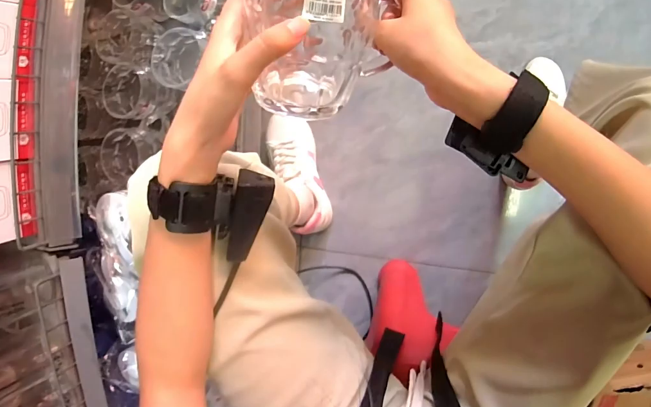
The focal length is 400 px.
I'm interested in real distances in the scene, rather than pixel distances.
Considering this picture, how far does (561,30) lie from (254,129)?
26.95 inches

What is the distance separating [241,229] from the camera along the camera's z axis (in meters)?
0.30

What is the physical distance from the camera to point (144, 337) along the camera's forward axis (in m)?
0.29

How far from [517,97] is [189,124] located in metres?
0.20

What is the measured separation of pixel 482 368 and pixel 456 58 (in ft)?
1.00

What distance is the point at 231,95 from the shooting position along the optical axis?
8.66 inches

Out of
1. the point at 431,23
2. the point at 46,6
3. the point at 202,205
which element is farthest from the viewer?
the point at 46,6

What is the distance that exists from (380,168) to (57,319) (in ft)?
2.14

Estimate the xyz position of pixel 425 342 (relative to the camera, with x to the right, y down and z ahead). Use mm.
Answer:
(155, 207, 557)

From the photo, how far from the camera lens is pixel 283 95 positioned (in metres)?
0.28

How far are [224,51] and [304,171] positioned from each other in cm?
52.0

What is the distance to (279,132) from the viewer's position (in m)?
0.81

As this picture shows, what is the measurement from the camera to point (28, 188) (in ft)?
1.09

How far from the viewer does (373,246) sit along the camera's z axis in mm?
849

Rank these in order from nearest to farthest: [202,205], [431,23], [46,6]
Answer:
[431,23]
[202,205]
[46,6]

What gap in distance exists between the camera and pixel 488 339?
381 mm

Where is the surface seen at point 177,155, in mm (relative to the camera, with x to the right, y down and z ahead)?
(-95, -31, 243)

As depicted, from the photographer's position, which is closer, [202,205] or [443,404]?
[202,205]

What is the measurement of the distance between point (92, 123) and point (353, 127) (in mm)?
539

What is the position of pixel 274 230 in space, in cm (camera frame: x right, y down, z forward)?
(-5.1, 2.7, 39.3)

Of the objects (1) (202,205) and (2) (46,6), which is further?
(2) (46,6)

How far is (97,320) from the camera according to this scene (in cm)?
61.3
